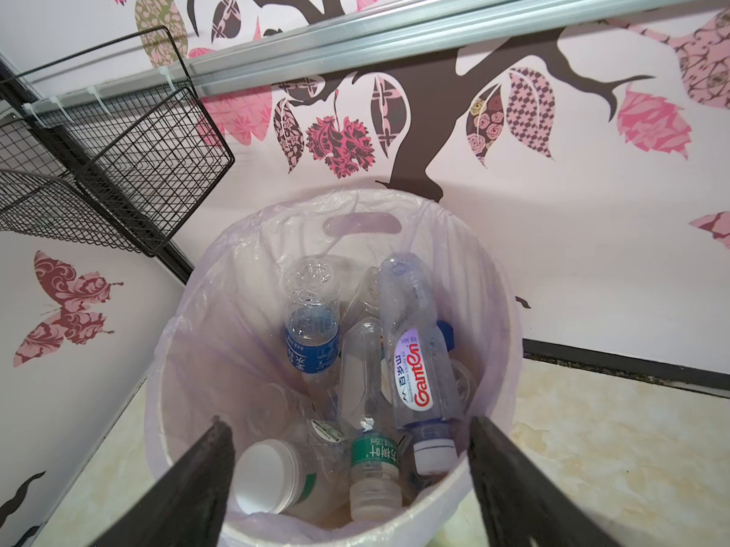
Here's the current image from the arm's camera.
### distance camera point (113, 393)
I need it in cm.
60.9

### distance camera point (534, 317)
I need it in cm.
47.9

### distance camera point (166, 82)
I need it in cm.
30.3

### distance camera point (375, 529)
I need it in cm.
14.5

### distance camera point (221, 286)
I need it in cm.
29.1

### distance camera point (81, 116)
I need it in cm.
38.8

